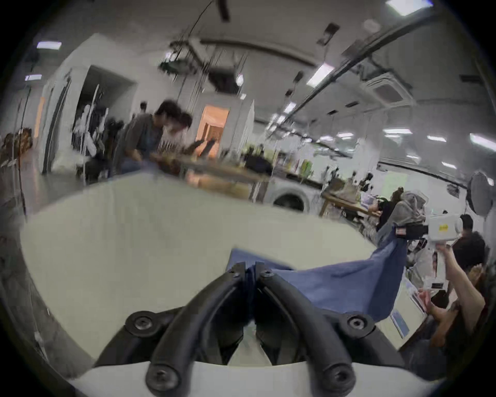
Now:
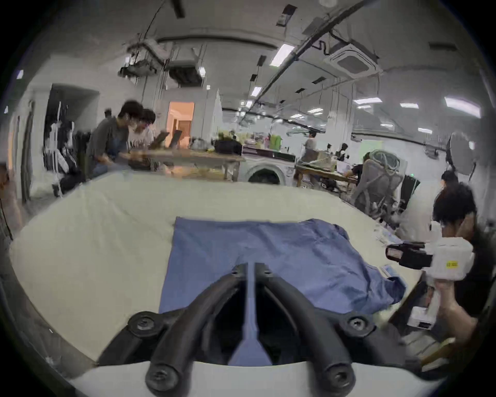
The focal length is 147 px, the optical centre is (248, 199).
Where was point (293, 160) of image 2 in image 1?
[320, 188]
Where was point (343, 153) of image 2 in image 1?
[368, 182]
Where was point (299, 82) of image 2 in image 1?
[333, 103]
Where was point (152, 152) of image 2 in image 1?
[183, 158]
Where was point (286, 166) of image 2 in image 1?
[313, 193]
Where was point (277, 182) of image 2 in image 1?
[301, 209]
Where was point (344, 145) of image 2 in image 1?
[370, 175]
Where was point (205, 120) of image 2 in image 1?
[237, 130]
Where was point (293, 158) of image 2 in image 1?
[320, 187]
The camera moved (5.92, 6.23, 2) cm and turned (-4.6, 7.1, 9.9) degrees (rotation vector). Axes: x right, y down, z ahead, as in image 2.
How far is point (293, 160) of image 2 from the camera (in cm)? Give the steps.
In image 1: (320, 188)
Lens distortion: too large to triangulate
Depth ~ 147.9 cm
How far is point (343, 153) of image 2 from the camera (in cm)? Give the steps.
In image 1: (368, 182)
Lens distortion: too large to triangulate
Depth ~ 367.0 cm
